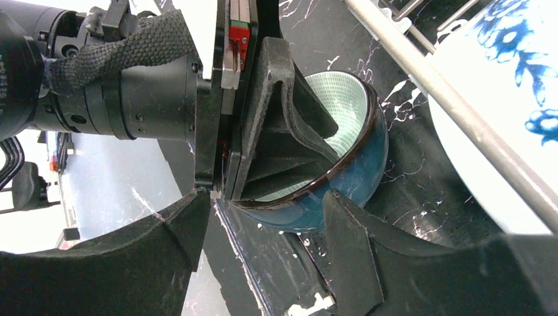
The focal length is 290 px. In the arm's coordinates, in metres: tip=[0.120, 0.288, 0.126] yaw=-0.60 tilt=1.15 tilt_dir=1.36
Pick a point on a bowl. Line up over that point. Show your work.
Bowl: at (289, 210)
Spot straight below the gripper: (358, 196)
Offset right in the image ≈ -0.006 m
Offset up in the image ≈ -0.009 m
Image right, in the arm's axes = (cos(yaw), sin(yaw)) = (cos(-0.60), sin(-0.60)) = (0.825, -0.565)
Image up, in the arm's axes = (-sin(yaw), cos(yaw)) = (0.565, 0.825)
Move = offset right × image right + offset up × image up = -0.006 × (0.825, -0.565) + (-0.009) × (0.565, 0.825) = (-0.010, -0.004) m
Target = tip + move = (0.120, 0.288) + (-0.010, -0.004) = (0.110, 0.284) m
Length of the move = √((-0.010)² + (-0.004)²) = 0.011 m
Lined up before moving (within 0.02 m)? 0.011 < 0.02, so yes
